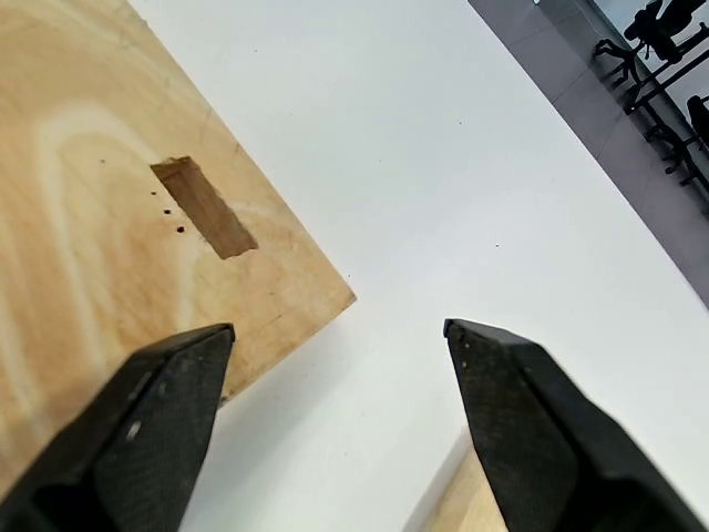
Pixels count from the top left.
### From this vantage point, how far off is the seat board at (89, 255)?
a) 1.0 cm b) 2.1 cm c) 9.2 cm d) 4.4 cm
c

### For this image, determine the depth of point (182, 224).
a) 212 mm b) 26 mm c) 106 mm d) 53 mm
c

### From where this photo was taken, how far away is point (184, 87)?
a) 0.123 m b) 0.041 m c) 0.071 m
a

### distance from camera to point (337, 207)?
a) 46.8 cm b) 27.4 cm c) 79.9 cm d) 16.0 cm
d

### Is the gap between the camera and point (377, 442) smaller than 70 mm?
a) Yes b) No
b

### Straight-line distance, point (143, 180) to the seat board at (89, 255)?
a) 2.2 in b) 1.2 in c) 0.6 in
b

